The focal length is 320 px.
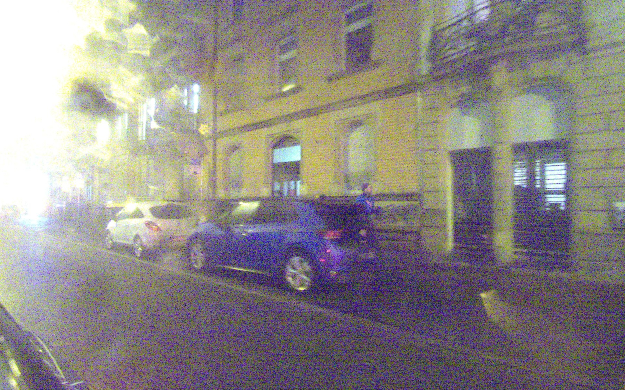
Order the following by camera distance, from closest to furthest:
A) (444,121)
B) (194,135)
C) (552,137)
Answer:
1. (552,137)
2. (444,121)
3. (194,135)

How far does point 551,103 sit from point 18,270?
11.7m

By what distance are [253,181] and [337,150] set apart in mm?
3813

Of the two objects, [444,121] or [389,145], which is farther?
[389,145]

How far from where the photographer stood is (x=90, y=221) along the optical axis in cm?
2404

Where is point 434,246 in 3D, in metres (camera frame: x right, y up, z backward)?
(2.84, -1.14, -7.28)

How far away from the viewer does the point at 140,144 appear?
16.8m

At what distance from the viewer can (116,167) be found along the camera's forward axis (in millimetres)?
21244

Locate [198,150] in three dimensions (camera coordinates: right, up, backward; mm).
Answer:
(-4708, 1800, -13982)

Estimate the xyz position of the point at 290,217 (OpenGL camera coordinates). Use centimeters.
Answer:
(-28, -37, -528)

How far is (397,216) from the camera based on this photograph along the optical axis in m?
8.03

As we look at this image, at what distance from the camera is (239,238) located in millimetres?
5823

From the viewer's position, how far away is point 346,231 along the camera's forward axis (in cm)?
468

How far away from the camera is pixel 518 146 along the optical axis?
6947mm

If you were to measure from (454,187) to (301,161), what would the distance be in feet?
14.8

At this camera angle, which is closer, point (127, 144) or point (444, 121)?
point (444, 121)

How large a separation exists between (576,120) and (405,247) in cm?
409

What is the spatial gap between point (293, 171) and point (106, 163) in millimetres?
17889

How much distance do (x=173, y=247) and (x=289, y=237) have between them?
4.69 m

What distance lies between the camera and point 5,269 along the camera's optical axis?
7553mm

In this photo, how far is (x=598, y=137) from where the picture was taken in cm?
558

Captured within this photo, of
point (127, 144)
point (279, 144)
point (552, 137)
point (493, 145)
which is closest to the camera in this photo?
point (552, 137)

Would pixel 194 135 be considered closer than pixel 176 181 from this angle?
Yes
